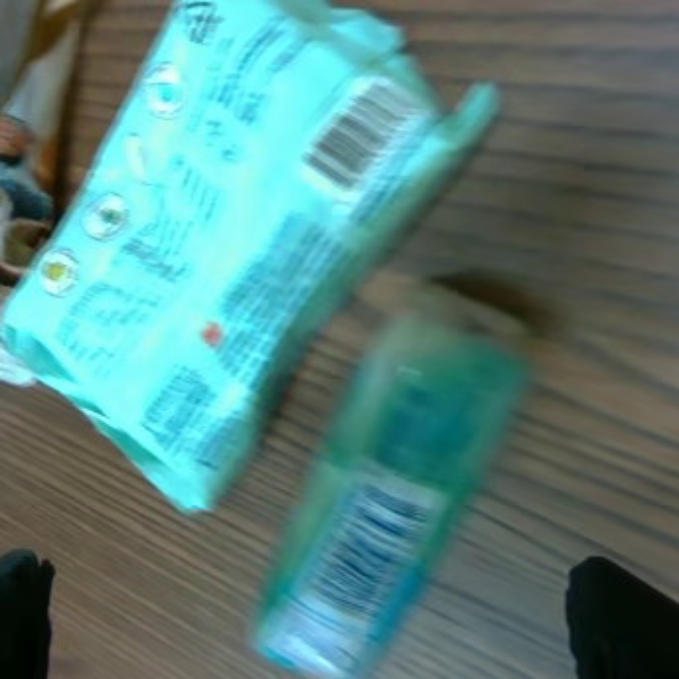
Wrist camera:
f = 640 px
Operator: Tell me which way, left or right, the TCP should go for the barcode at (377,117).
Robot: Hmm, right.
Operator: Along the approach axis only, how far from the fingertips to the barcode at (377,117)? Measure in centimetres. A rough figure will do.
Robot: That'd be 7 centimetres.
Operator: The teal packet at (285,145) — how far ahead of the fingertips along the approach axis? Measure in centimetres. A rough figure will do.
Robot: About 7 centimetres, forward only.
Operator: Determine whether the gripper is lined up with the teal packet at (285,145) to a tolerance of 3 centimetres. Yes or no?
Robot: no
